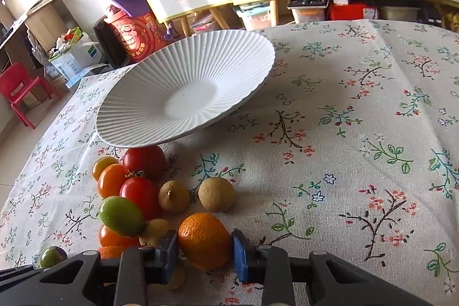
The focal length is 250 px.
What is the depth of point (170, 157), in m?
0.24
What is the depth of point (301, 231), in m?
0.15
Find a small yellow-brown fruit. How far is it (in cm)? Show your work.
Location: (216, 191)
Edges: (198, 194), (235, 194)
Span in pixels = 235 - 198 = 37 px
Real span ≈ 2.6 cm
Distance = focal length · real span / span in pixels = 250 · 2.6 / 37 = 17.6 cm
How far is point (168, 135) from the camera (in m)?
0.20
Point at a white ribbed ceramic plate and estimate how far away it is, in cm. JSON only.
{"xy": [197, 79], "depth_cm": 29.6}
